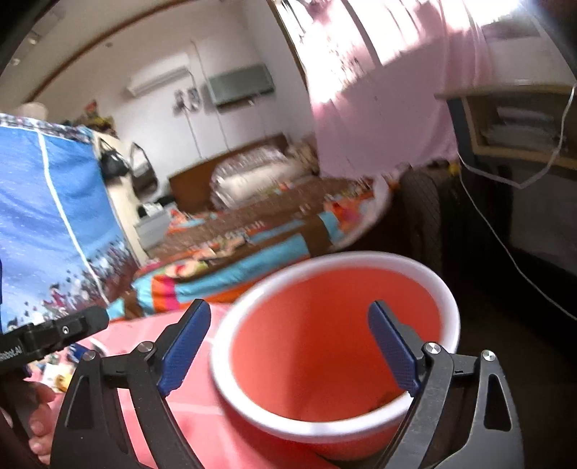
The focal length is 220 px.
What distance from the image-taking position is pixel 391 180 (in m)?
0.637

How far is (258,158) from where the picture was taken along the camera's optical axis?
1960 millimetres

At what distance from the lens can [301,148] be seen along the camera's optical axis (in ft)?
6.667

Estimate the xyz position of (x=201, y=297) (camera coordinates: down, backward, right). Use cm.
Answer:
(15.4, -56.4, -23.2)

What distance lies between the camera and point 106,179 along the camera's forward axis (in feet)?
4.742

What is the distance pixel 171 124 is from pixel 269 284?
2.596 metres

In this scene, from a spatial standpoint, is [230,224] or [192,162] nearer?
[230,224]

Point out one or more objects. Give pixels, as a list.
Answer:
- white cable (494, 232)

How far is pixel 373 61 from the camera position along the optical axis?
31.23 inches

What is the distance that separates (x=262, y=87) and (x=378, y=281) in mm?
2619

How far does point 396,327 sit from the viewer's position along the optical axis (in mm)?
82

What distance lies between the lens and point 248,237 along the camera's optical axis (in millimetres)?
855

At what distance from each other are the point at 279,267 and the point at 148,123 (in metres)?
2.578

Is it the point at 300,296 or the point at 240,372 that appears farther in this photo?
the point at 300,296

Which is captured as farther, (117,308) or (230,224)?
(230,224)

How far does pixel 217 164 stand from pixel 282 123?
912 mm

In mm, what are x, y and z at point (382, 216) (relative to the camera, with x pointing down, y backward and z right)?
(-74, -627, 291)

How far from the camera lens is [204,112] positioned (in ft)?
7.012
